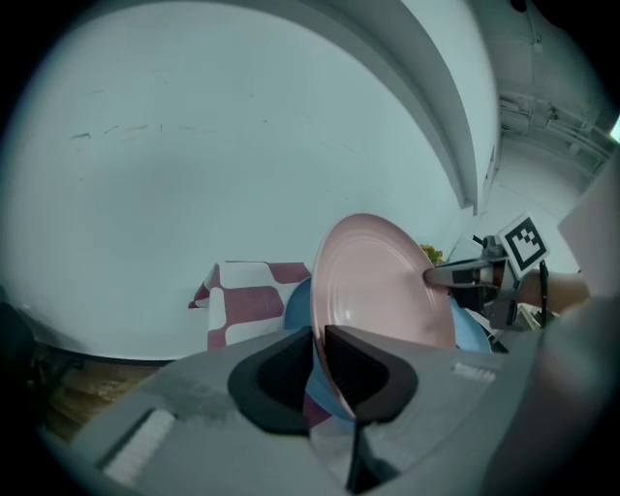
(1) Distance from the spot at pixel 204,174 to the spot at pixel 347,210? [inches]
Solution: ~16.9 inches
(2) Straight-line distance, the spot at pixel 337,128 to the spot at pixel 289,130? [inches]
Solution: ~5.5 inches
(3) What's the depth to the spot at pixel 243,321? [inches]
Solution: ~6.7 inches
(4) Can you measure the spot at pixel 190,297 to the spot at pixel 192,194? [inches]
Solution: ~12.4 inches
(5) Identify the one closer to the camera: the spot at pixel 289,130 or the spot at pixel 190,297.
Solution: the spot at pixel 289,130
